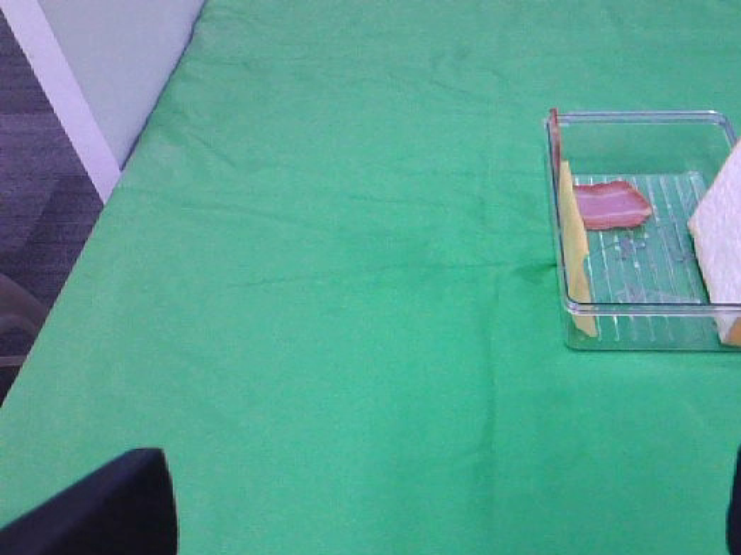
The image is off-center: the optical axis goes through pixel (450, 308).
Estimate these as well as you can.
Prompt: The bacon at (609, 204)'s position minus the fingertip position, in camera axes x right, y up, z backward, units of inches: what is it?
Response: (4.6, 4.3, -15.6)

